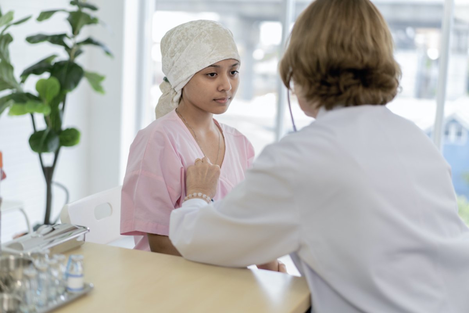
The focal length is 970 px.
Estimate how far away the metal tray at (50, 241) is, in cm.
217.9
